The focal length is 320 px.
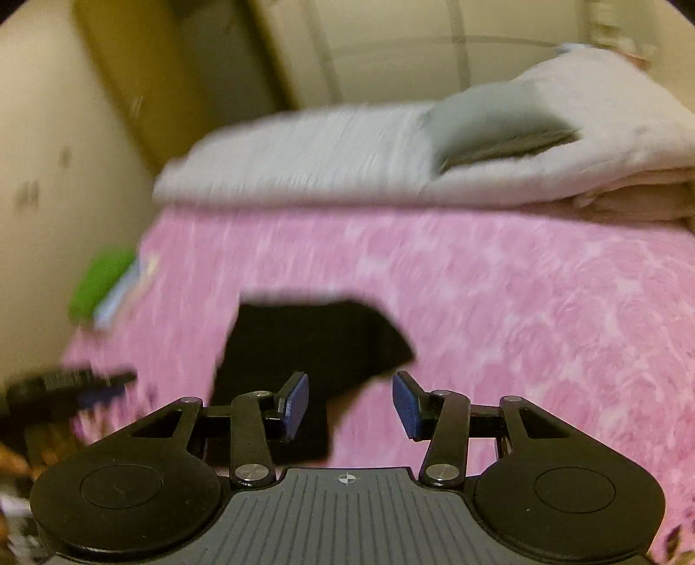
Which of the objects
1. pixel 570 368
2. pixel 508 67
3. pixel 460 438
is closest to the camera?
pixel 460 438

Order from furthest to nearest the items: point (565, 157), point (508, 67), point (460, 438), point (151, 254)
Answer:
point (508, 67)
point (151, 254)
point (565, 157)
point (460, 438)

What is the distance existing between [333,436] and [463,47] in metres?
1.951

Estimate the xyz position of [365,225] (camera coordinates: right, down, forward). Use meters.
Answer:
(0.057, -0.186, 0.819)

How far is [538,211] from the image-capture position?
0.684 metres

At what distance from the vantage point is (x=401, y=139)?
0.887 metres

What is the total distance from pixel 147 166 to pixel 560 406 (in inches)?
94.71

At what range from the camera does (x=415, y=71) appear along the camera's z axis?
1.509 meters

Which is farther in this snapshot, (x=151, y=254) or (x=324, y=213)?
(x=151, y=254)

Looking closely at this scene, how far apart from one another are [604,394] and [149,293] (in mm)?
1259

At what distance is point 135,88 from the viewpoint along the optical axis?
1393mm

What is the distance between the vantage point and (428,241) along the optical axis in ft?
2.385

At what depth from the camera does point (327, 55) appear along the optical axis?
1507 millimetres

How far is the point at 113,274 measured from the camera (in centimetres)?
86.3

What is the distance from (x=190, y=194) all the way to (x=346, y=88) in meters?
1.273

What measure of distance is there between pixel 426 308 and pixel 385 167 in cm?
42.3

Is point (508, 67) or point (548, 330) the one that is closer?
point (548, 330)

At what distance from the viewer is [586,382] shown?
1.366 ft

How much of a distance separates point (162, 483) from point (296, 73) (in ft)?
7.116

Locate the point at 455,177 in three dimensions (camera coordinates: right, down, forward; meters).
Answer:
(0.269, -0.289, 0.699)

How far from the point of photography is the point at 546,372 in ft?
1.502

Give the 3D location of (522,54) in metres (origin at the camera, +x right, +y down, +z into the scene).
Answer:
(1.020, -1.383, 1.199)

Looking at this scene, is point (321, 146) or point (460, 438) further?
point (321, 146)
